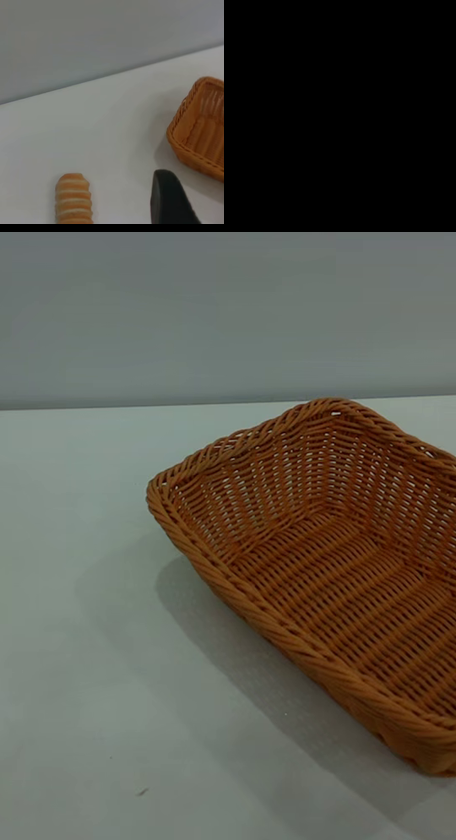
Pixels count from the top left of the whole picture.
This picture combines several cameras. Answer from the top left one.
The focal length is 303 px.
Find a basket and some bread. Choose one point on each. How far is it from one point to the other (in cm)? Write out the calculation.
Basket: pixel (211, 138), depth ~ 62.9 cm
Bread: pixel (73, 208), depth ~ 51.2 cm
Gap in the image plane ~ 29.8 cm
Depth gap = 62.9 - 51.2 = 11.7 cm
Straight-line distance = sqrt(gap in the image plane**2 + depth gap**2) = sqrt(29.8**2 + 11.7**2) = 32.0 cm
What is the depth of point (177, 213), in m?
0.091
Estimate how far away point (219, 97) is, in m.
0.643
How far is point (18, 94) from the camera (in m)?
0.748
